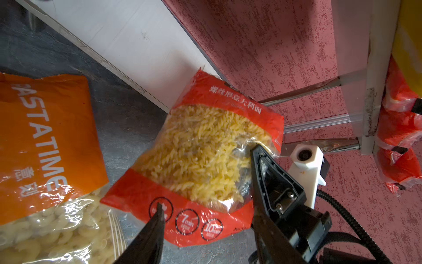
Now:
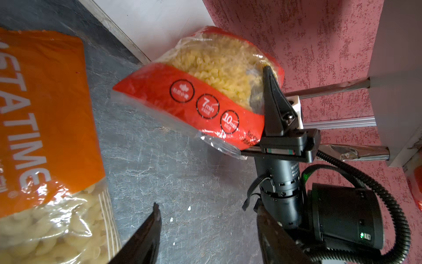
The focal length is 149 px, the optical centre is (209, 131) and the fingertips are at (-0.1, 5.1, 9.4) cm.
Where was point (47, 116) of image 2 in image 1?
[63, 138]
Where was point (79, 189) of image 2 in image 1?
[88, 191]
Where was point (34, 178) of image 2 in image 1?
[55, 183]
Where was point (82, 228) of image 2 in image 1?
[91, 222]
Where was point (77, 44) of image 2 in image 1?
[83, 81]
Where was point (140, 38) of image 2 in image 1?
[131, 72]
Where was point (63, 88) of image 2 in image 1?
[74, 116]
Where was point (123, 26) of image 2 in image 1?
[116, 64]
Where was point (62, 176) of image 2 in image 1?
[75, 182]
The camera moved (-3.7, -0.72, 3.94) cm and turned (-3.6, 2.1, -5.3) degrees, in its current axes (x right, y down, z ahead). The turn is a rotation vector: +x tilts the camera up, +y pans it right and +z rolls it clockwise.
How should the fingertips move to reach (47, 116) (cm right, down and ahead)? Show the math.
Same point in image 1: (63, 138)
Lens distortion: small
With the camera's turn undone = (63, 138) rotated by (3.6, -2.1, 5.3) degrees = (52, 114)
Disparity in x = 52 − 47 = 5 px, too small to triangulate
Depth ≈ 12.5 cm
Right of the camera = (x − centre x) × depth ÷ focal length = (47 − 209) × 12.5 ÷ 149 = -13.6 cm
Down from the camera = (y − centre y) × depth ÷ focal length = (116 − 131) × 12.5 ÷ 149 = -1.3 cm
Offset = (right, down, depth) − fingertips = (-13.6, -1.3, 12.5) − (-0.1, 5.1, 9.4) = (-13.5, -6.4, 3.1) cm
Between the fingers? no
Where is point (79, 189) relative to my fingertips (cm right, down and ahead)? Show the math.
Same point in image 1: (88, 191)
Lens distortion: small
With the camera's turn undone = (88, 191) rotated by (3.6, -2.1, 5.3) degrees = (77, 170)
Disparity in y = 170 − 189 = -19 px
Pixels from centre = 170 − 131 = 39 px
Depth = (focal length × move down − pixels from centre × move ahead) ÷ disparity = (149 × (-0.72) − 39 × 3.94) ÷ (-19) = (-107.28 − 153.66) ÷ (-19) = -260.94 ÷ (-19) = 13.7 cm
Right of the camera ≈ -12.0 cm
Down from the camera ≈ 5.0 cm
Offset = (right, down, depth) − fingertips = (-12.0, 5.0, 13.7) − (-0.1, 5.1, 9.4) = (-11.9, -0.1, 4.3) cm
Between the fingers? no
